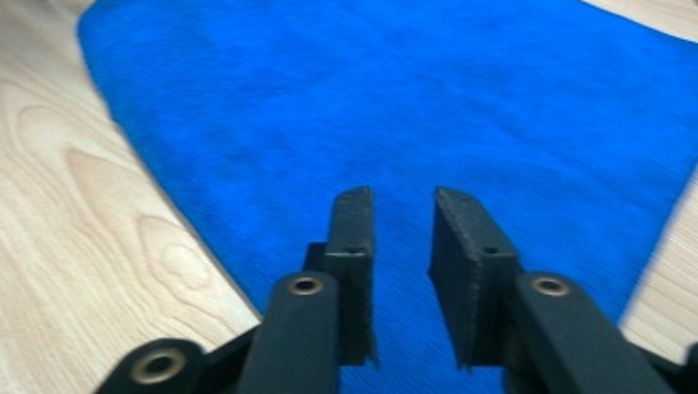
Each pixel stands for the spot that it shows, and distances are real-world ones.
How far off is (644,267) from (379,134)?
5.08 inches

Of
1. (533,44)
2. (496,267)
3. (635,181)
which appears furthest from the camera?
(533,44)

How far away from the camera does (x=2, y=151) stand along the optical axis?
19.5 cm

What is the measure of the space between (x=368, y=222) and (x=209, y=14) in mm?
227

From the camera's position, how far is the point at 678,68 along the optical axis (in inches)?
9.34

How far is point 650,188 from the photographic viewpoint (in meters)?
0.185

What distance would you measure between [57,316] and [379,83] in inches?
6.98

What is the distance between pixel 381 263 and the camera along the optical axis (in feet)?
0.530

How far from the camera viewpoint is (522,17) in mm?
264

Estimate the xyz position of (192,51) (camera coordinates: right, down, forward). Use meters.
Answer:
(-0.089, -0.083, 0.236)

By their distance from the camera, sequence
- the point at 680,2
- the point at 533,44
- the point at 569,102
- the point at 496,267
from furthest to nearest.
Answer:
the point at 680,2 → the point at 533,44 → the point at 569,102 → the point at 496,267

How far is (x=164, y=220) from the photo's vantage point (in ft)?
0.572

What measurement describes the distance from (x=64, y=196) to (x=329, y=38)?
16.0cm

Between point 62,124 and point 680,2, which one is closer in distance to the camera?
point 62,124

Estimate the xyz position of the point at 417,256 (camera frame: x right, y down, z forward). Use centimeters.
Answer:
(2.8, 2.4, 16.4)

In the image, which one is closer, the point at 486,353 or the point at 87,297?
the point at 486,353

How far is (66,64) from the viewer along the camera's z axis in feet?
0.758

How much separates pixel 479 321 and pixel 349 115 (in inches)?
5.98

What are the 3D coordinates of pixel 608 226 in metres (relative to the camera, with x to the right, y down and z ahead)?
(0.114, 0.013, 0.173)

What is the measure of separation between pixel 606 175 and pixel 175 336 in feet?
0.655

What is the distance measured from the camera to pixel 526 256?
0.164 meters

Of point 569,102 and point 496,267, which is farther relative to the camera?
point 569,102

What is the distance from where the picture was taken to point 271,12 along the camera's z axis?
26.0 centimetres
